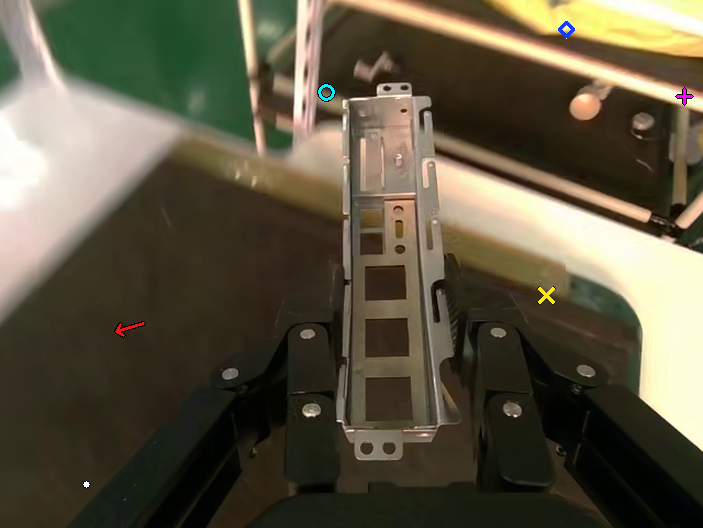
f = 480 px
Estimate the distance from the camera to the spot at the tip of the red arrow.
44.0 centimeters

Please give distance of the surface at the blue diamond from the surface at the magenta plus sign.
23.4 centimeters

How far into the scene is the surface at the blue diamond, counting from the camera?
84.7 centimeters

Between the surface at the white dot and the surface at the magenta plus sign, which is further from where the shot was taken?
the surface at the magenta plus sign

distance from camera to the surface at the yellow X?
50.4 centimeters

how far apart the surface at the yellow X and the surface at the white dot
45.6 centimeters

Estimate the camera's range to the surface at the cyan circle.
126.9 centimeters

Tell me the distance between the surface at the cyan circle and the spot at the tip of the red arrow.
98.6 centimeters

